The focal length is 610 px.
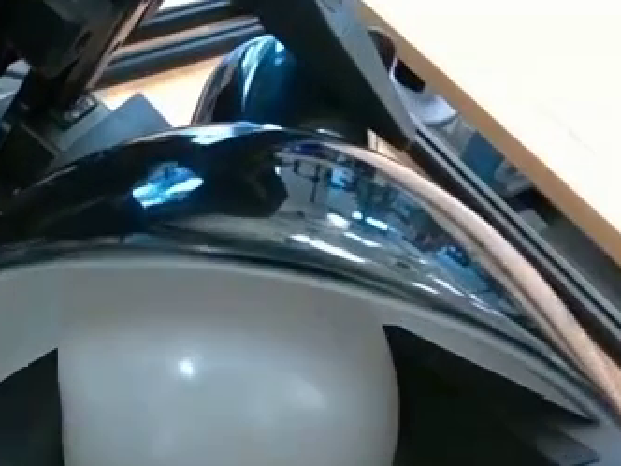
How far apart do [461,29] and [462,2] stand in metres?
0.065

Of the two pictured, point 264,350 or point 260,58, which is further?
point 260,58

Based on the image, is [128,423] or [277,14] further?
[277,14]

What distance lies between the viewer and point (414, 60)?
2.507ft

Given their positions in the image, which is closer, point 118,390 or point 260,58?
point 118,390

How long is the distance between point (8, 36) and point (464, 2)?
2.579ft

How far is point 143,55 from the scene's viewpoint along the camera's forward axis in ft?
1.974

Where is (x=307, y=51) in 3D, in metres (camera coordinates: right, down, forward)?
(-0.001, -0.049, 0.169)

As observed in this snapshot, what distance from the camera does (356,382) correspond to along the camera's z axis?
83mm

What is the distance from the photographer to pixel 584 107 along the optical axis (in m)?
0.737

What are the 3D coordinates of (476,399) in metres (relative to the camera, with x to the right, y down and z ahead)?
(0.020, 0.021, 0.079)

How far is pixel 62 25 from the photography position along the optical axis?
0.514 ft

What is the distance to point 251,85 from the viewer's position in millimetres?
173

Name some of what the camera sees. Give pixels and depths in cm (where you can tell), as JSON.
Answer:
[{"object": "white lightbulb", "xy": [227, 423], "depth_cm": 7.5}, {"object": "glossy shade", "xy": [227, 199]}]

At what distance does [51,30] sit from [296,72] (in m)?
0.068

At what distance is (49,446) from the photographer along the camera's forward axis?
6.7 cm

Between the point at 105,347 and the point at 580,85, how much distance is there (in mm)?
785

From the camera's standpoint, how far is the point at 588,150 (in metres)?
0.685
